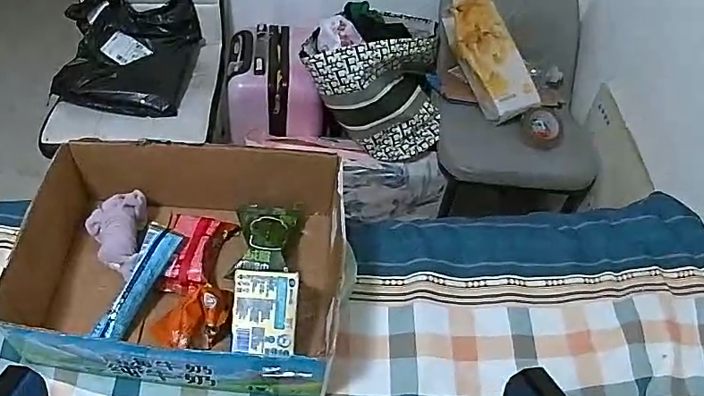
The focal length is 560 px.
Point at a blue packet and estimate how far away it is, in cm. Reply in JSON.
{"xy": [135, 282], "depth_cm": 57.7}
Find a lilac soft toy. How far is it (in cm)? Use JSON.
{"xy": [119, 228], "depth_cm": 61.8}
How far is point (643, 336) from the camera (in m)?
0.53
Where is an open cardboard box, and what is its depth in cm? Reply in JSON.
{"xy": [50, 232], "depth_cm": 60.1}
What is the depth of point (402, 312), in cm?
59.1
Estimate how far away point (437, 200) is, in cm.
133.1
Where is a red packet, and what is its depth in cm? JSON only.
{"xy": [193, 255], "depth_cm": 61.2}
